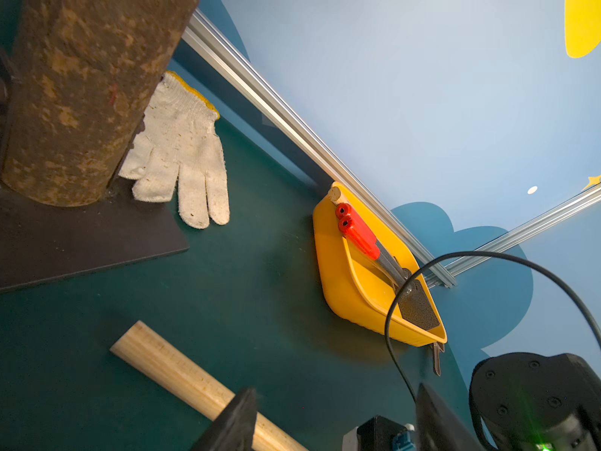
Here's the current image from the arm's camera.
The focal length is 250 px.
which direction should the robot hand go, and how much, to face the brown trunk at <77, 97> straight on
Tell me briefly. Jog 0.128 m to the left and 0.093 m up.
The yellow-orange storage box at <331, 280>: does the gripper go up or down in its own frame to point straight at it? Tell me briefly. It's down.
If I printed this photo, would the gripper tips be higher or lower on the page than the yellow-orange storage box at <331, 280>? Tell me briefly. The gripper tips are lower in the photo.
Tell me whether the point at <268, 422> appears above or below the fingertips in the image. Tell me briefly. In the image, the point at <268, 422> is below the fingertips.
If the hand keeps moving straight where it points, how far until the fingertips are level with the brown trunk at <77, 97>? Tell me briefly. 0.081 m more.
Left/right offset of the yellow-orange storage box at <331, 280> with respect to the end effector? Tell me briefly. From here, 0.005 m to the left.
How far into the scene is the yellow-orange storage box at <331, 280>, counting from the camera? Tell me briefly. About 0.334 m.
